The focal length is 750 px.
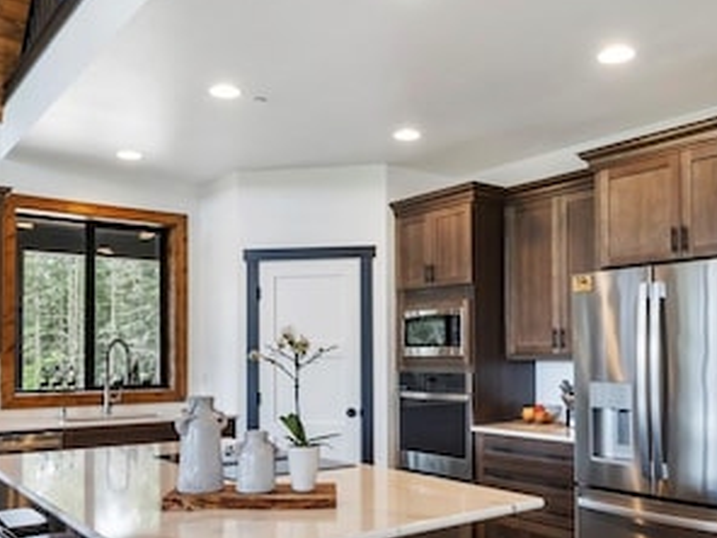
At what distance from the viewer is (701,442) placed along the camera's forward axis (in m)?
3.15

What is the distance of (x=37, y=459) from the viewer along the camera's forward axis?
10.9 ft

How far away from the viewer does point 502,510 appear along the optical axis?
2122 mm

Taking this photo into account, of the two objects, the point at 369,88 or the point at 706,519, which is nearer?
the point at 706,519

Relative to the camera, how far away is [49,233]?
5.58m

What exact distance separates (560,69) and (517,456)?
212 cm

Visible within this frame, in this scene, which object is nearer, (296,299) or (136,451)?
(136,451)

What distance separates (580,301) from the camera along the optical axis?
3722mm

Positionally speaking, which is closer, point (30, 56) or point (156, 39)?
point (156, 39)

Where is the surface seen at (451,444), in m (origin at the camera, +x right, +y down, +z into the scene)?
(0.60, 1.13, 4.72)

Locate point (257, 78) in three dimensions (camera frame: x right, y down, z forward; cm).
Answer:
(-48, -90, 381)

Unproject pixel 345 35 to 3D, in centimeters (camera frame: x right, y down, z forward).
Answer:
(-5, -96, 331)

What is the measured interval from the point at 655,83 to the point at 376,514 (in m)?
2.78

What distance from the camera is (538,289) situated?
15.5 feet

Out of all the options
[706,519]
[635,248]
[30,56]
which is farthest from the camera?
[30,56]

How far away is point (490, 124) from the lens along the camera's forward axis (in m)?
4.55

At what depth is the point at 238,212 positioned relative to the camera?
5.60 m

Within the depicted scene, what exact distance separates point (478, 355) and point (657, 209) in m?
1.50

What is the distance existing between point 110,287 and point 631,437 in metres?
4.01

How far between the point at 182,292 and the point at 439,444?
2.41m

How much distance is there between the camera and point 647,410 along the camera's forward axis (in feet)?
11.0

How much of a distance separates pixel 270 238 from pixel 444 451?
1991 mm

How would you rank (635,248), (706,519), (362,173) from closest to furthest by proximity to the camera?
(706,519) → (635,248) → (362,173)
